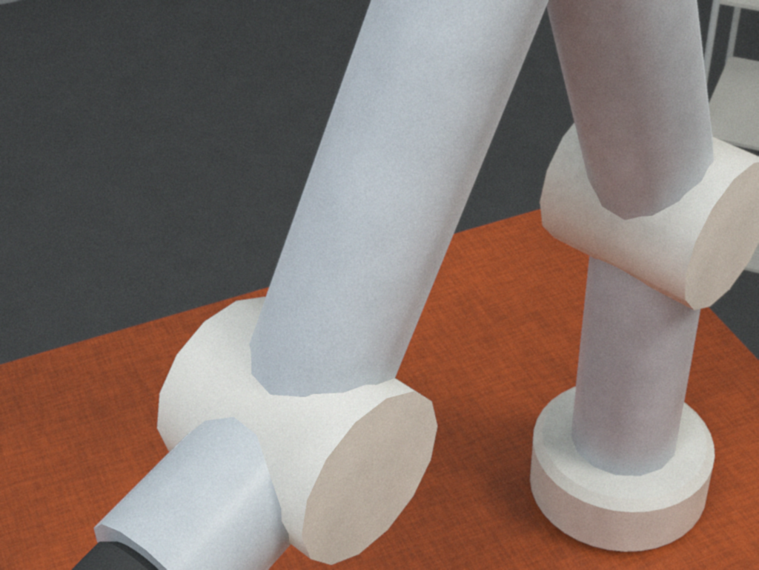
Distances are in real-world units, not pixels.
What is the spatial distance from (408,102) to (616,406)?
0.248m

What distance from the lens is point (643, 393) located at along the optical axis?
0.590 m

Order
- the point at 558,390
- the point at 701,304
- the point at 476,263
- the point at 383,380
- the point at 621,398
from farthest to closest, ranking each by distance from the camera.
the point at 476,263 → the point at 558,390 → the point at 621,398 → the point at 701,304 → the point at 383,380

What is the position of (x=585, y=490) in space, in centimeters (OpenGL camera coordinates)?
(9.1, -9.1, -61.8)

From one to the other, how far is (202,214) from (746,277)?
90.8cm

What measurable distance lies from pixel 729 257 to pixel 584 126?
0.093m

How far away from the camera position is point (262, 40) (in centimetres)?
281.9

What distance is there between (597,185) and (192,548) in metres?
0.211

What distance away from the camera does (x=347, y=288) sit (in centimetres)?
41.6

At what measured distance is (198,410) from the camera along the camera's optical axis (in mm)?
447

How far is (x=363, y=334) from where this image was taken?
42.3cm

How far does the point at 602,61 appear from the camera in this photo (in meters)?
0.454

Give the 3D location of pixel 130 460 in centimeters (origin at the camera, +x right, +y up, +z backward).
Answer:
(-12.2, -8.6, -68.3)

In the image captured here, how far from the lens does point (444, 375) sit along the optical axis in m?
0.725

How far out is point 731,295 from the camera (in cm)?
219.8

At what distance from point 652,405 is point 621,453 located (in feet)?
0.103

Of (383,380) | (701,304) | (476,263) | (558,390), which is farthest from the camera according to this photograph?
(476,263)

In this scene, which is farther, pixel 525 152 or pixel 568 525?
pixel 525 152

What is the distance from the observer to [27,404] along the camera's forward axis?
713 mm

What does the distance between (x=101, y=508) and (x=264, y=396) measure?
25.4 centimetres

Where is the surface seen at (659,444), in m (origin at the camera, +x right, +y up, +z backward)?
(0.123, -0.070, -0.614)

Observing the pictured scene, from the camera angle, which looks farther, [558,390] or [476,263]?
[476,263]

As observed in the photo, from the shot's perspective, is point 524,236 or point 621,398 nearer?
point 621,398
